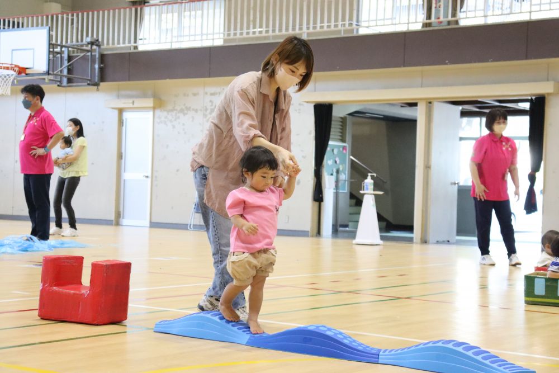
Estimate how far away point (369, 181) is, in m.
10.727
